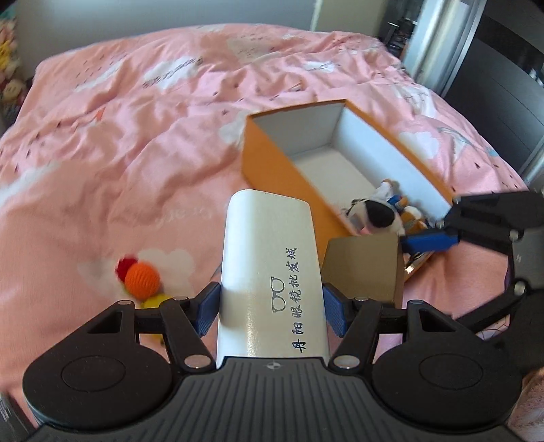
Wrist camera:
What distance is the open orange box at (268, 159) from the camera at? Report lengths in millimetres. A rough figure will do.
About 330 millimetres.
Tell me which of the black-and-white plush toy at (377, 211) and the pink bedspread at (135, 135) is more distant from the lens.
The pink bedspread, it's more distant.
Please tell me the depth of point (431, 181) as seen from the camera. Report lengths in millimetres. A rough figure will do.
341 millimetres, roughly.
